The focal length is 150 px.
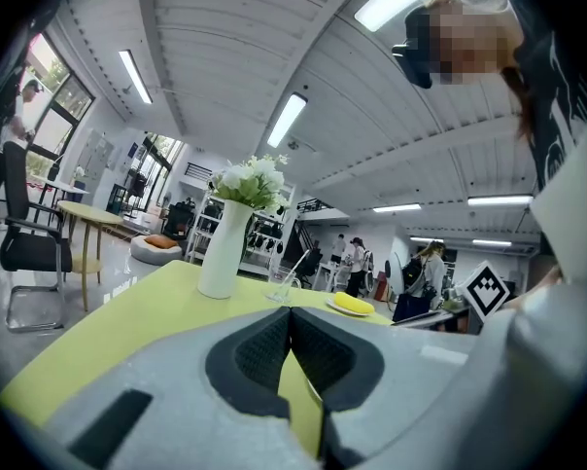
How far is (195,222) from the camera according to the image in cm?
252.8

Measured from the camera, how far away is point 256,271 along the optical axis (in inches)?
136.68

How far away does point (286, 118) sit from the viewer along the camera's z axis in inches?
63.28

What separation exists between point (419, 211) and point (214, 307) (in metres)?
4.86

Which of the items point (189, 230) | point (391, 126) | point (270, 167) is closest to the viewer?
point (270, 167)

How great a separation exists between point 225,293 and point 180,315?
134mm

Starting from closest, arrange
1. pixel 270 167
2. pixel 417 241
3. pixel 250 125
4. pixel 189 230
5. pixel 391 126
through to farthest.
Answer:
1. pixel 270 167
2. pixel 391 126
3. pixel 250 125
4. pixel 189 230
5. pixel 417 241

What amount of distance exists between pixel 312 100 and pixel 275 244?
9.021 feet

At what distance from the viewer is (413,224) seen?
14.001 ft

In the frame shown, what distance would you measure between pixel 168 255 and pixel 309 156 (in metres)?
3.26

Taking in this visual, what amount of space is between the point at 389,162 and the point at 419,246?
4.89 m

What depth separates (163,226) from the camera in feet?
8.13

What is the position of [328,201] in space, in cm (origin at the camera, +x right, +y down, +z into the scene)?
(109.7, -102.2, 441.1)

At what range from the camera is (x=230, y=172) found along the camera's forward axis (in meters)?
0.28

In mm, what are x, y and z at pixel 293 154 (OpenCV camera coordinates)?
(17, -1765, 2969)

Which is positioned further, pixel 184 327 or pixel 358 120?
pixel 358 120

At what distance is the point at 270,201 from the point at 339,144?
257.9 cm

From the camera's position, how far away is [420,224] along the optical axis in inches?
158.70

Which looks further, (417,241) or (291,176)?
(417,241)

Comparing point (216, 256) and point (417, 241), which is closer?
point (216, 256)

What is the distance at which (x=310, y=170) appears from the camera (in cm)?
345.5

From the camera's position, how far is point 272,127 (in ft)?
7.44

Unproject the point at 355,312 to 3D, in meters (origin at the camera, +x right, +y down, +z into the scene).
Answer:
(0.215, 0.269, 0.453)
